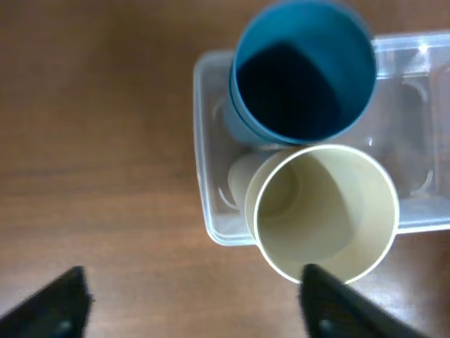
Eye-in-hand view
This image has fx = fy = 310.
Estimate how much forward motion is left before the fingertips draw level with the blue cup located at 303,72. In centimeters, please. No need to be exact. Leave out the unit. 19
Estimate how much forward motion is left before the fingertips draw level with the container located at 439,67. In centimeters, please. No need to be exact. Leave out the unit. 31
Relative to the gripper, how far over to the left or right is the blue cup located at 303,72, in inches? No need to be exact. right 3
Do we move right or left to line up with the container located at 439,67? right
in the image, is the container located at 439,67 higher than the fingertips yes
